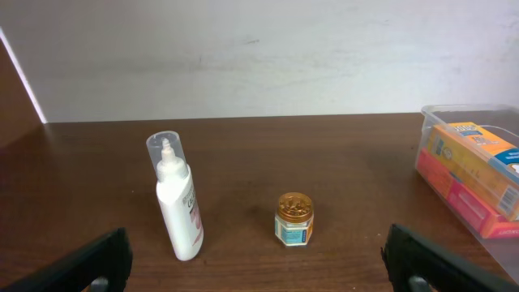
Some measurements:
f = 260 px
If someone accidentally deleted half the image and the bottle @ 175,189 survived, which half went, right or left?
right
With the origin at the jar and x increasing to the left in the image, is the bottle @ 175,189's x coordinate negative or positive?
positive
